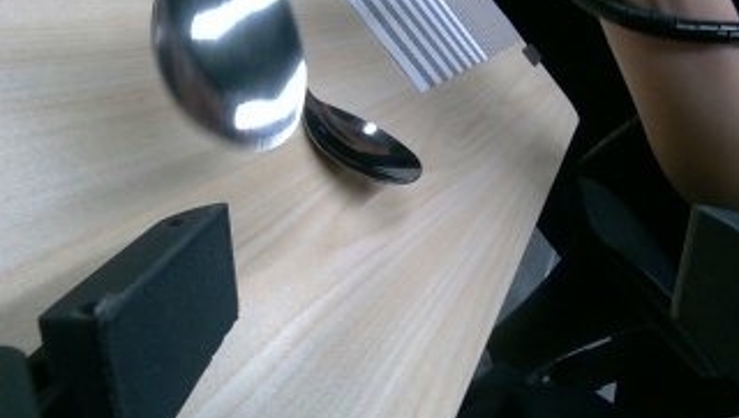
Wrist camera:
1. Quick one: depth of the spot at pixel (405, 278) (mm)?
182 millimeters
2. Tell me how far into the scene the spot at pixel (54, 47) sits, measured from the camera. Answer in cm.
13.5 centimeters
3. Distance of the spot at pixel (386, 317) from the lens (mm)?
165 millimeters
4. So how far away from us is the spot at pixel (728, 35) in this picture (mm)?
245 millimeters
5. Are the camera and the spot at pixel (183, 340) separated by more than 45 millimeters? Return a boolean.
true
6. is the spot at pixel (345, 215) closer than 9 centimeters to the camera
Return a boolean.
false
